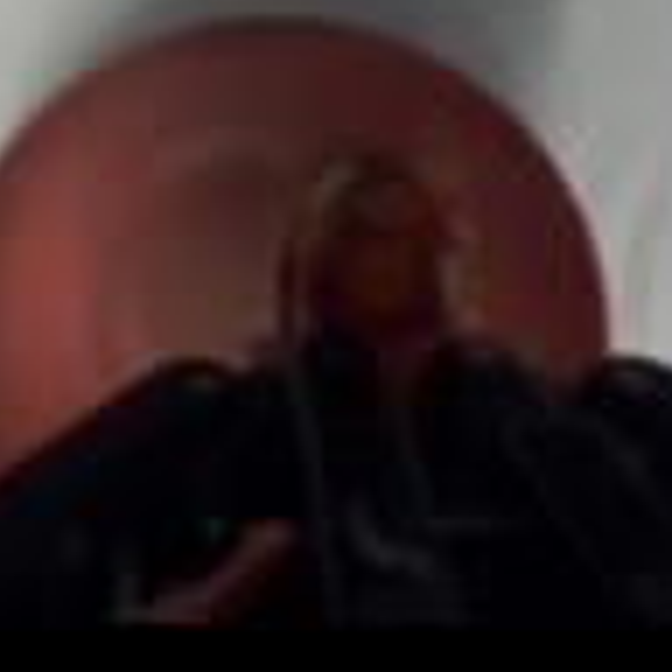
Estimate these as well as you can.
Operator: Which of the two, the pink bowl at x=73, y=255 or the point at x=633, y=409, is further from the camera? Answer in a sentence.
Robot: Checking the pink bowl at x=73, y=255 against the point at x=633, y=409, the farther from the camera turns out to be the pink bowl at x=73, y=255.
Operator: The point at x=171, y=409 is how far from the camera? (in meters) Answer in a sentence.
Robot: In this image, the depth of the point at x=171, y=409 is roughly 0.110 m.
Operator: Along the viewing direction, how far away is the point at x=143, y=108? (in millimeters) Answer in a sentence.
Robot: The point at x=143, y=108 lies at roughly 236 mm from the camera.
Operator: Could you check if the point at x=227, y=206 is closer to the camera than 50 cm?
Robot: yes
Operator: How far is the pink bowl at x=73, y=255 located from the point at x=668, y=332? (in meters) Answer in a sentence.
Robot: From the pink bowl at x=73, y=255 to the point at x=668, y=332 it is 0.198 m.
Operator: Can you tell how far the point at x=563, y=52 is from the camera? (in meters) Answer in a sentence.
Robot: Looking through the camera, the point at x=563, y=52 is about 0.275 m away.
